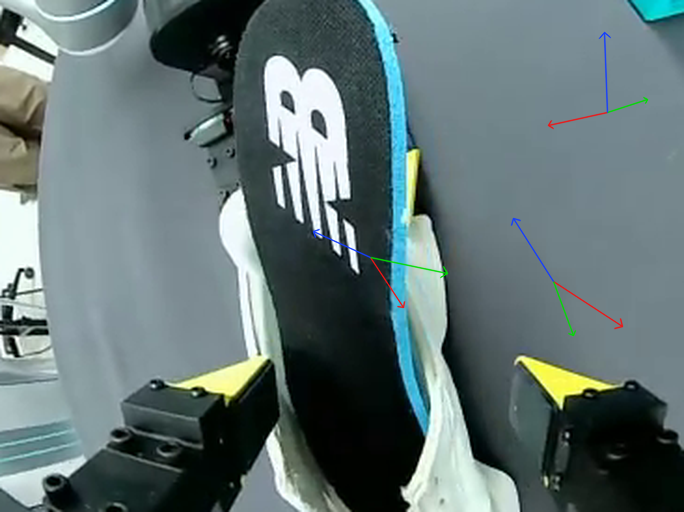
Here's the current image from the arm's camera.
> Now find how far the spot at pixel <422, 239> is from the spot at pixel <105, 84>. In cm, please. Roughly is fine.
41 cm.
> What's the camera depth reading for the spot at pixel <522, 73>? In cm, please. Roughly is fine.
21 cm.
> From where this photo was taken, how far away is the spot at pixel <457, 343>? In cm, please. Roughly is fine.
21 cm.
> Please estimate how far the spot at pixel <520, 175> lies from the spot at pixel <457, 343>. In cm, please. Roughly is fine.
10 cm.
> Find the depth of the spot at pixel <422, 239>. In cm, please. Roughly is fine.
21 cm.
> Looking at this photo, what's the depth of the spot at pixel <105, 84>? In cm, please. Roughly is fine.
37 cm.
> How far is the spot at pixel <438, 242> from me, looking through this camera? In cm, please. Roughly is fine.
22 cm.
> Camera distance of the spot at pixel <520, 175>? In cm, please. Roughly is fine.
21 cm.
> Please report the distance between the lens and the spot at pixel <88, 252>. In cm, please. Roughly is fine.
34 cm.
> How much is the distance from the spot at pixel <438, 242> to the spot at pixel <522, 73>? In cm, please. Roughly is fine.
12 cm.
